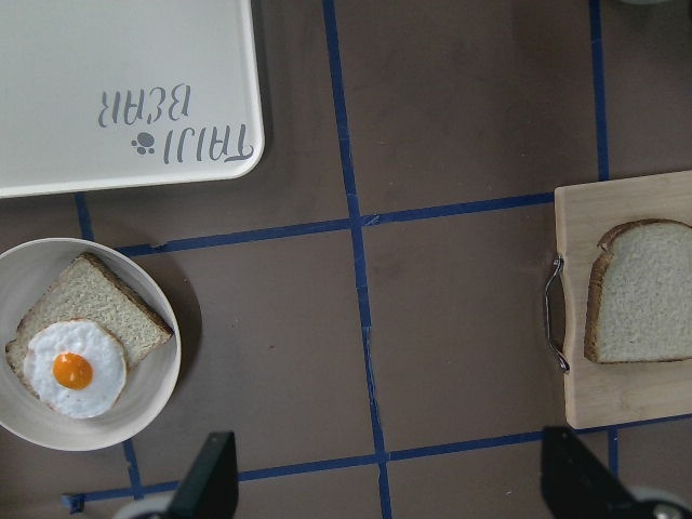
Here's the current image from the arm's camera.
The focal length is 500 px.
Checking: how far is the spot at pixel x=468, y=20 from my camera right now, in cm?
approximately 44.2 cm
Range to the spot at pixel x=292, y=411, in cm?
approximately 49.2 cm
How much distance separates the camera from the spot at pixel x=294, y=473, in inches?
approximately 19.8 in
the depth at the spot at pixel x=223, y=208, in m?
approximately 0.459 m
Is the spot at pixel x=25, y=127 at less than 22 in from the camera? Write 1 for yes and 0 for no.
1
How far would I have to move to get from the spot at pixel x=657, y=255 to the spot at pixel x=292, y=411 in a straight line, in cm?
approximately 37.1 cm
